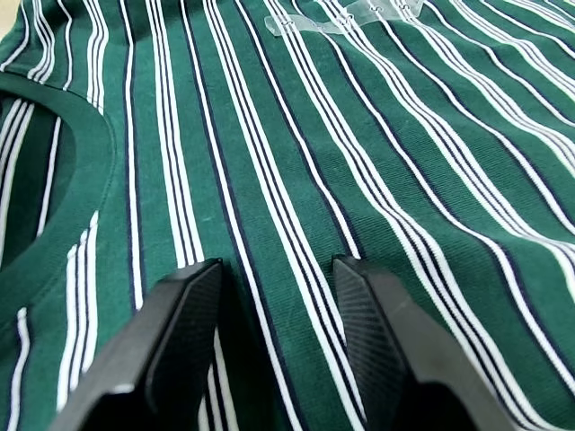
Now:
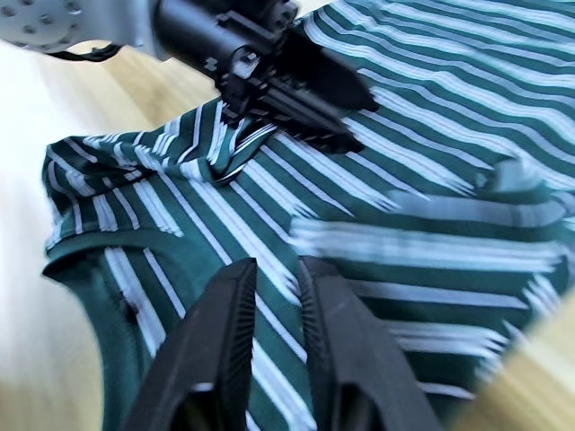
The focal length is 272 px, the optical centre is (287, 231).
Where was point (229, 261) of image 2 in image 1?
[133, 154]
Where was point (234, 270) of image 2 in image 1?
on the gripper
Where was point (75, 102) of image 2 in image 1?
out of view
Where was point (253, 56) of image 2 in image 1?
out of view
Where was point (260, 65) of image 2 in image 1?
out of view
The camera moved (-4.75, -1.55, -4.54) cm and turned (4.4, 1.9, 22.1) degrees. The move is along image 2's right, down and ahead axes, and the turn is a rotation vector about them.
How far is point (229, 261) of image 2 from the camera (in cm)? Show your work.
Same point in image 1: (133, 154)
Lens distortion: small
Corrected for the turn = (133, 154) rotated by (-4.4, -1.9, -22.1) degrees = (109, 240)
Shift in x = 109 - 229 = -120 px
Pixels from centre = 109 - 287 = -178 px
Depth = (focal length * move right - pixels from centre * move ahead) / shift = (272 * (-4.75) - (-178) * (-4.54)) / (-120) = (-1292 - 808.12) / (-120) = -2100.12 / (-120) = 17.5 cm
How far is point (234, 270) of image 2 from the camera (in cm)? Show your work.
Same point in image 1: it moves with the camera, so can't triangulate
Estimated depth ≈ 8.7 cm
